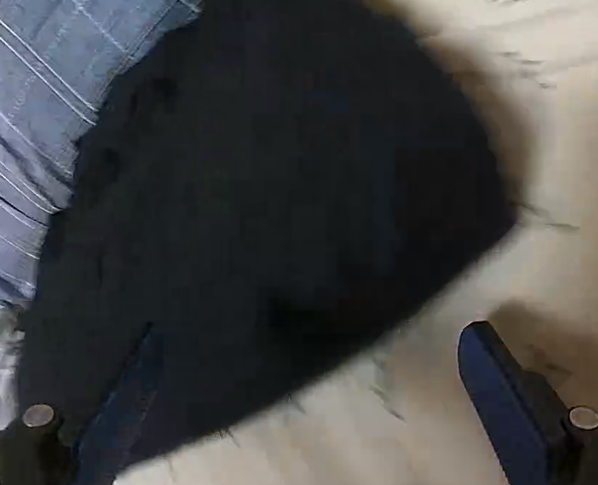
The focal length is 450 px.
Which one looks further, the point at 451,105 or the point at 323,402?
the point at 323,402

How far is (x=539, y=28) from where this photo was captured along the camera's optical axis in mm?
135

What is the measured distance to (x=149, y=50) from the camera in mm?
349

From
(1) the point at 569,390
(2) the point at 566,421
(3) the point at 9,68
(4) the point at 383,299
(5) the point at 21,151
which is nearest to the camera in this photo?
(2) the point at 566,421

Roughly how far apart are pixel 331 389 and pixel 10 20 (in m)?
0.436

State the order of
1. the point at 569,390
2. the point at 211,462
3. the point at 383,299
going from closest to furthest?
the point at 569,390 → the point at 383,299 → the point at 211,462

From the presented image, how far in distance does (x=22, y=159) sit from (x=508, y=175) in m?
0.487

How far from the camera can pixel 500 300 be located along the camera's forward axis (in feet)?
0.410

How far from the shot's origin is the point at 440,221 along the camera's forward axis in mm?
140

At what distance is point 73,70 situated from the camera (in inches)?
14.32

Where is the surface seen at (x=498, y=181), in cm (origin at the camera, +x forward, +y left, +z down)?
(13.3, -6.5, -1.9)

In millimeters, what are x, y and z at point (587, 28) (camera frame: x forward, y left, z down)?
(119, -103, -74)

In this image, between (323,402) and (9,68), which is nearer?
(323,402)

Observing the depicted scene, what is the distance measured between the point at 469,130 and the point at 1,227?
571mm

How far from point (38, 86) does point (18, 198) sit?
0.157m

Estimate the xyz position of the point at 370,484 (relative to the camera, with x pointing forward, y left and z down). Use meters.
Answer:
(0.142, -0.025, 0.088)

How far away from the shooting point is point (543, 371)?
108 millimetres

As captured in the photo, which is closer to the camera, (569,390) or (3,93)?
(569,390)

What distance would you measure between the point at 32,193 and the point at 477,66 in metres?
0.489

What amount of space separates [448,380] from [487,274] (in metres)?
0.037

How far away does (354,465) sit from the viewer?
149 millimetres

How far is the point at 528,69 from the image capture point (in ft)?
0.442

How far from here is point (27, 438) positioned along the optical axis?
0.067 meters
